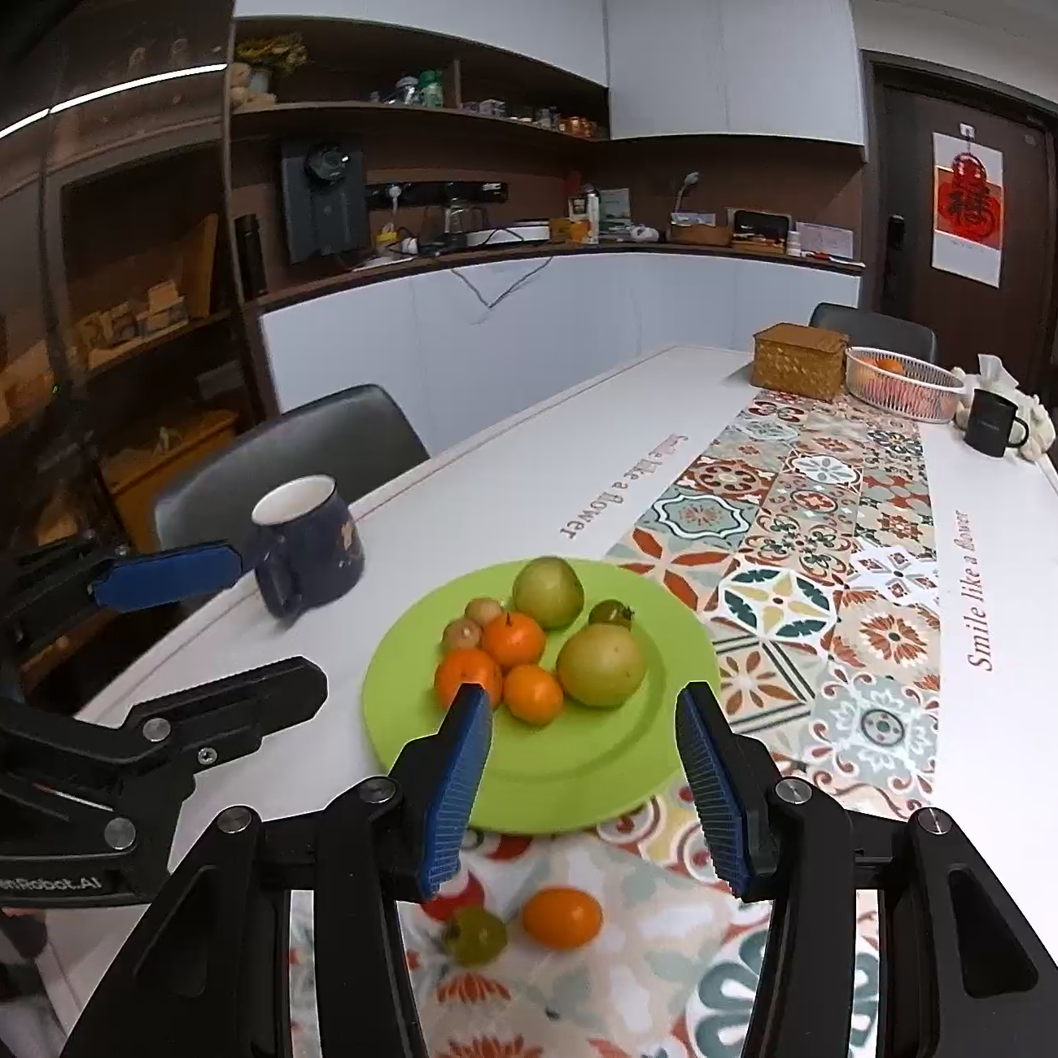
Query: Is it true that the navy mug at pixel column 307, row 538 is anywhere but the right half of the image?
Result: yes
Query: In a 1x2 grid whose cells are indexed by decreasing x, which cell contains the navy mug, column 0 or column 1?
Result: column 1
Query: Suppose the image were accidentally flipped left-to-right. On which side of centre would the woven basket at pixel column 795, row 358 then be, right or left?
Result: left
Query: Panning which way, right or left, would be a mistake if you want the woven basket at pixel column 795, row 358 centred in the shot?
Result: left
